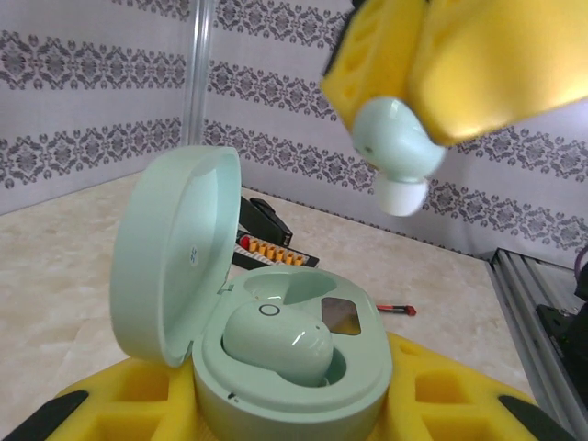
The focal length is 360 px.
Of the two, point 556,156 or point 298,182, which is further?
point 298,182

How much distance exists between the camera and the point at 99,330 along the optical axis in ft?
1.148

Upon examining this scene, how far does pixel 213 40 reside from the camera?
0.795m

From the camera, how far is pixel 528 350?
46.3 cm

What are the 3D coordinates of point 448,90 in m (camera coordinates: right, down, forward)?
(0.031, -0.025, 0.068)

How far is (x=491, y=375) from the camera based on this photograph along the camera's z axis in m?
0.394

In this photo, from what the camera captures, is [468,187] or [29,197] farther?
[468,187]

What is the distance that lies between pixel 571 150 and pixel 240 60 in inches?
26.50

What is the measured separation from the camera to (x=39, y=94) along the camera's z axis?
510 millimetres

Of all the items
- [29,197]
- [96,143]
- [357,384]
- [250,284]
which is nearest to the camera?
[357,384]

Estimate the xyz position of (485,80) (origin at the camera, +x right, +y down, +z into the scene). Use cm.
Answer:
(3.7, -2.7, 6.7)

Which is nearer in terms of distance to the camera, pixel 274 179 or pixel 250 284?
pixel 250 284

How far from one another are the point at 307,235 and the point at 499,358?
0.330 meters

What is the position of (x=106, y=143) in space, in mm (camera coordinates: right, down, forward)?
(-329, -144, 650)

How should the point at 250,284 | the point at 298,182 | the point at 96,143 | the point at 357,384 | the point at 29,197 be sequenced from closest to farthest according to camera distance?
the point at 357,384 → the point at 250,284 → the point at 29,197 → the point at 96,143 → the point at 298,182

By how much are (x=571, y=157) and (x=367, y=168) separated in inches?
14.39

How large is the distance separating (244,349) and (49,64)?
608 mm

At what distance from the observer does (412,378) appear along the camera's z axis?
0.066 m

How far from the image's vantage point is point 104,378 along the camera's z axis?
6.7cm

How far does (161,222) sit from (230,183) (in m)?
0.044

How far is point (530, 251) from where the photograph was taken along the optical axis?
720 mm

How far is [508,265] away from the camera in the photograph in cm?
67.1

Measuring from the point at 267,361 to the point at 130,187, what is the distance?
67.9 centimetres
